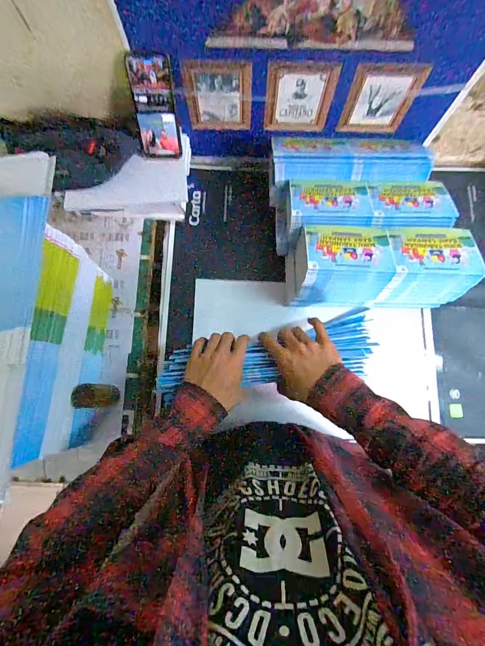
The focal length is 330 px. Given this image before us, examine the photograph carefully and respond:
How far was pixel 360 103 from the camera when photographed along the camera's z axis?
2.058ft

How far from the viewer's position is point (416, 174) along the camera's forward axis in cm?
66.2

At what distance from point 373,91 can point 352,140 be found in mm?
104

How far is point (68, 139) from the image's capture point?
23.88 inches

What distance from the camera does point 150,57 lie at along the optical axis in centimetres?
54.3

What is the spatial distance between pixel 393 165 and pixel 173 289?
520mm

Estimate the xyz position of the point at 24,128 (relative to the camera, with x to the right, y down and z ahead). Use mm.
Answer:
(-381, -339, 575)

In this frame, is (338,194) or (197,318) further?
(197,318)

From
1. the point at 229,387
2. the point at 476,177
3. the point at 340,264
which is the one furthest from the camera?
the point at 476,177

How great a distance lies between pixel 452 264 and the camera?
0.576 metres

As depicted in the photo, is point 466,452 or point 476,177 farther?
point 476,177

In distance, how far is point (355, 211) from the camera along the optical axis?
627mm

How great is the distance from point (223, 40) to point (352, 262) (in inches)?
16.26

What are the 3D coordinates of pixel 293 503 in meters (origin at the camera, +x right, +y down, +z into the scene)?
(0.050, 0.178, 0.325)

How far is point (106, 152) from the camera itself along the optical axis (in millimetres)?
646

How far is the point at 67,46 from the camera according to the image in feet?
1.786

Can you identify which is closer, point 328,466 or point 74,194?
point 328,466

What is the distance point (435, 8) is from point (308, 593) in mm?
723

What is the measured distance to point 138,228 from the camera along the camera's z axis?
0.713m

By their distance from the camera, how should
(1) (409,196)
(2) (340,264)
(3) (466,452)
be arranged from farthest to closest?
(1) (409,196)
(2) (340,264)
(3) (466,452)

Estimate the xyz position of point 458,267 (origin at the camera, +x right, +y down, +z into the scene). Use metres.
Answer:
(0.376, -0.097, 0.573)

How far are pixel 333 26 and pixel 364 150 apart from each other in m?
0.231

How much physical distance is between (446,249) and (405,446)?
0.391m
